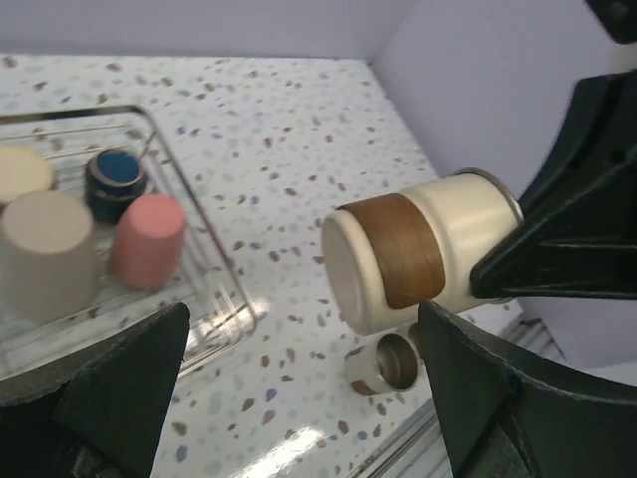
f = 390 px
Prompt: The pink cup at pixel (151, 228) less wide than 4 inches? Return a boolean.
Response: True

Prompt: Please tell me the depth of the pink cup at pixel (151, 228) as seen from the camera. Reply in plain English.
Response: The camera is 14.8 inches from the pink cup at pixel (151, 228).

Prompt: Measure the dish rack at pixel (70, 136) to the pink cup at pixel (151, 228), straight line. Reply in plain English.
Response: Roughly 10.0 inches.

